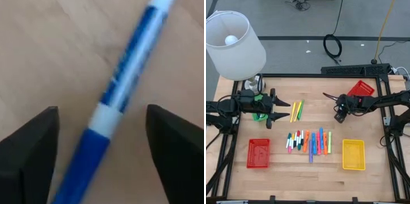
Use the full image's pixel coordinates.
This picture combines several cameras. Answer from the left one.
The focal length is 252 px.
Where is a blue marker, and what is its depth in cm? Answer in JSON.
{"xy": [125, 82], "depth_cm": 11.0}
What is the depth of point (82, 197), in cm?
10.5
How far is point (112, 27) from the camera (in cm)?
11.7
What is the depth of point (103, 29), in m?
0.117
